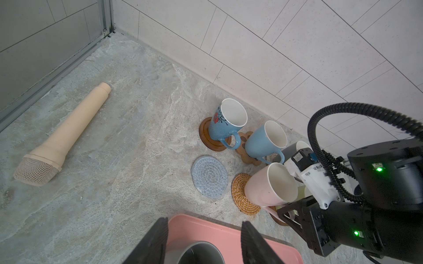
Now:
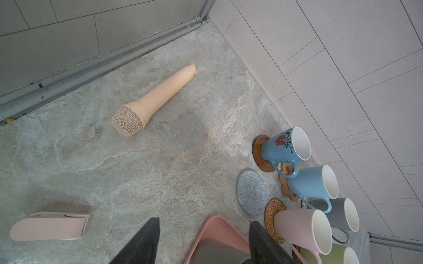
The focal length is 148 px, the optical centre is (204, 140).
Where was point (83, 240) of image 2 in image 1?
out of view
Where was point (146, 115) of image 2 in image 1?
[56, 155]
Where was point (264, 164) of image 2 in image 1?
[216, 145]
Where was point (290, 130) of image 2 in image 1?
[220, 104]
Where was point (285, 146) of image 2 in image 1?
[220, 121]
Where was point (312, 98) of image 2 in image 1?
[241, 64]
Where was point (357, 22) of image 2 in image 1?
out of view
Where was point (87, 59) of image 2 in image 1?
out of view
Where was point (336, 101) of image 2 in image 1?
[262, 59]
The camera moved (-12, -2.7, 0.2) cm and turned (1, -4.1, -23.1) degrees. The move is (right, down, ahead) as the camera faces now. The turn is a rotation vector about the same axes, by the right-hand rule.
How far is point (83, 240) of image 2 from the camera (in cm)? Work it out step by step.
In image 1: out of view, so can't triangulate
Depth by eye ≈ 21.4 cm
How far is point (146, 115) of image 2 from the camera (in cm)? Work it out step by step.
In image 1: (56, 155)
Lens distortion: small
Without the rotation = (56, 155) rotated by (-1, 4.1, 23.1) degrees = (81, 103)
Parallax in x = 81 − 146 = -65 px
Pixels from centre = 81 − 204 = -123 px
Depth = (focal length × move right − pixels from centre × move ahead) ÷ parallax = (148 × (-12) − (-123) × 0.2) ÷ (-65) = (-1776 − (-24.6)) ÷ (-65) = -1751.4 ÷ (-65) = 26.9 cm
